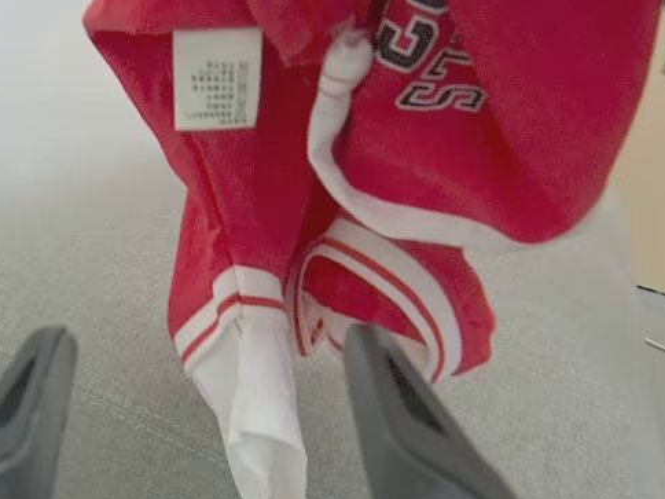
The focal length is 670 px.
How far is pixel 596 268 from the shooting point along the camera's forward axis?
682 millimetres

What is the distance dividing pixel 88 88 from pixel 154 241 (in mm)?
513

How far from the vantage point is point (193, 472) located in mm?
361

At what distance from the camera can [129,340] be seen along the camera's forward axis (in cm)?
40.8

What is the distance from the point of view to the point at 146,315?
42.6cm

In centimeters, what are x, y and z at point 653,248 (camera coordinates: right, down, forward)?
(72.1, 0.1, 169.4)

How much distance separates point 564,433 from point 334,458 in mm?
146

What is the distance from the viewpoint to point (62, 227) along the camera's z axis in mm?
508

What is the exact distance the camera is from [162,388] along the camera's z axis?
1.268 ft

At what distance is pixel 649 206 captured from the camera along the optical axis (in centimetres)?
166.9

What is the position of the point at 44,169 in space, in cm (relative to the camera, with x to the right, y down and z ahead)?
(-39.4, -11.3, 87.9)

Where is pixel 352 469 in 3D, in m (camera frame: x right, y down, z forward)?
(0.011, 0.120, 0.366)

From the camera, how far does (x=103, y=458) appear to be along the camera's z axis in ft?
1.204

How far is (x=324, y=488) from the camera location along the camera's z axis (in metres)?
0.359
